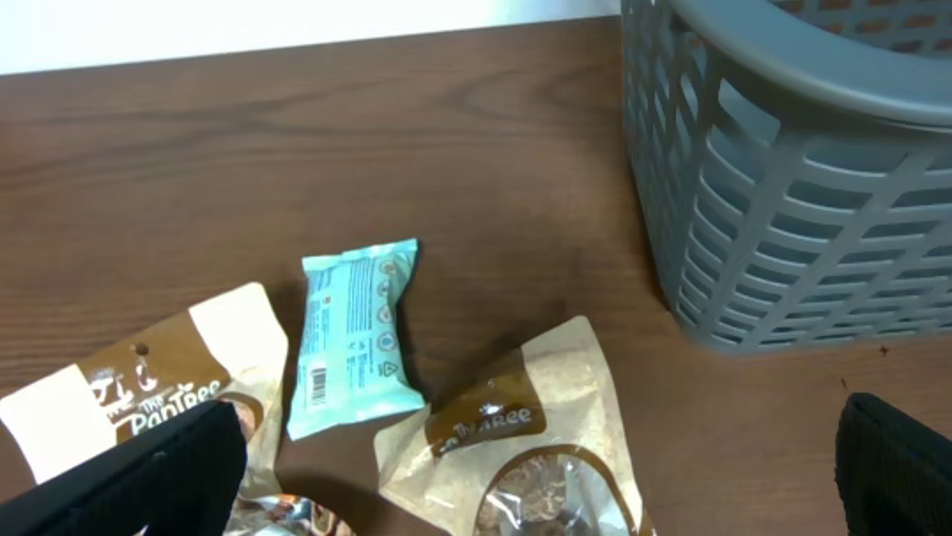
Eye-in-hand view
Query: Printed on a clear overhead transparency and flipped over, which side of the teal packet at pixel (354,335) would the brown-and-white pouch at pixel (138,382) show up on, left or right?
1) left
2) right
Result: 2
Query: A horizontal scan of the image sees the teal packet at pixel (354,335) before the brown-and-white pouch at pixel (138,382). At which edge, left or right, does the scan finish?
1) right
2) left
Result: 2
